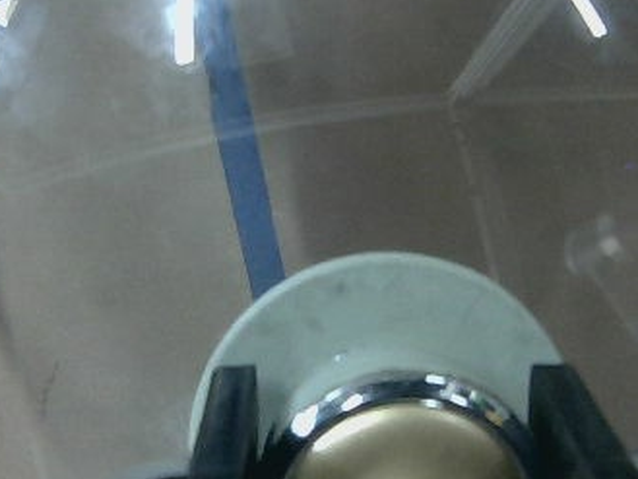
Prompt: Would you say the point at x=346, y=452 or the point at x=582, y=97 is farther from the camera?
Response: The point at x=582, y=97

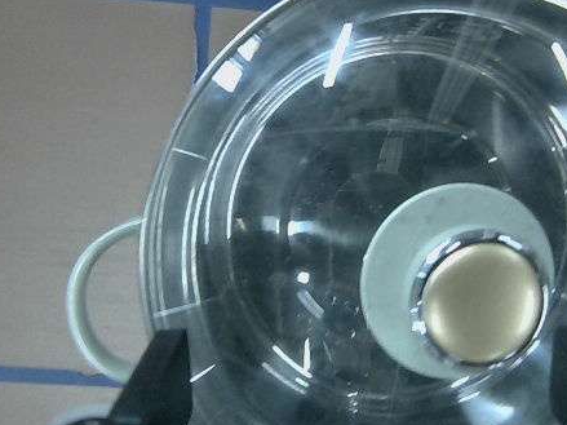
Prompt: Would you say the point at x=275, y=423 or the point at x=111, y=115 is farther from the camera?
Response: The point at x=111, y=115

